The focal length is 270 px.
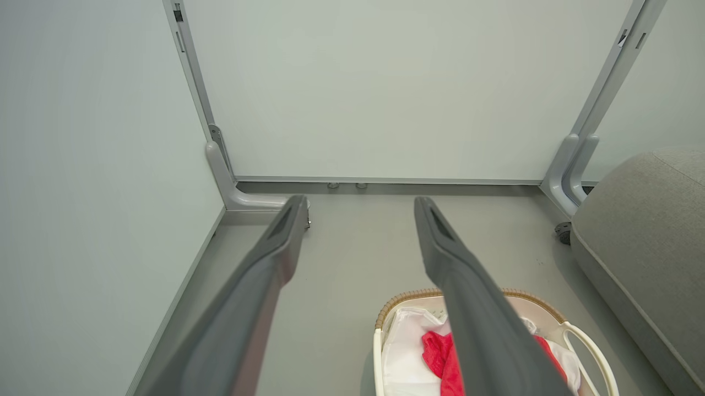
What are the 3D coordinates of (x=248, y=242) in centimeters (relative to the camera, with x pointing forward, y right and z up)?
(68.4, -26.9, -13.7)

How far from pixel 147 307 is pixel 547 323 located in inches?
24.53

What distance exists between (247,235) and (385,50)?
561mm

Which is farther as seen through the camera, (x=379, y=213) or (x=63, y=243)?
(x=379, y=213)

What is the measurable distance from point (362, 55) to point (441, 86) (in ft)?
0.654

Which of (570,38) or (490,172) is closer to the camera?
(570,38)

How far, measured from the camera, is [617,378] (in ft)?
1.505

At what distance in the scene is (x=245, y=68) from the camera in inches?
23.55

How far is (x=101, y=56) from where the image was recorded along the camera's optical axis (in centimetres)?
31.1

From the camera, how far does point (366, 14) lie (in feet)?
1.783

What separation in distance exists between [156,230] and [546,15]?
853mm

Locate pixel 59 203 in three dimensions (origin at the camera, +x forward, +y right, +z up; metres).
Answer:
(0.268, -0.311, -0.016)

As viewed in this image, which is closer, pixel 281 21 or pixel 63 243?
pixel 63 243

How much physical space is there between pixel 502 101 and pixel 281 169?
0.602 meters

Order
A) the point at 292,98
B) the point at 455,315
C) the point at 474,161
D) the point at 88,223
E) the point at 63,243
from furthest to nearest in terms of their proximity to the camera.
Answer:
the point at 474,161
the point at 292,98
the point at 88,223
the point at 63,243
the point at 455,315

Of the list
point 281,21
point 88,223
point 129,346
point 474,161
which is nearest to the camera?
point 88,223

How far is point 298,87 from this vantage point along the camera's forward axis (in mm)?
629

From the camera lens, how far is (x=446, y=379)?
1.292 feet

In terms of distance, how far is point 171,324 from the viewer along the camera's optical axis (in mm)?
519

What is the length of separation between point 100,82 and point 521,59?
77.1cm

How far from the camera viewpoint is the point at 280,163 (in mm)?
751

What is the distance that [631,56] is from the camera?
60.6 centimetres

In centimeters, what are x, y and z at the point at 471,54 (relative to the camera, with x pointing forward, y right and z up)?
(59.7, 26.3, 30.1)
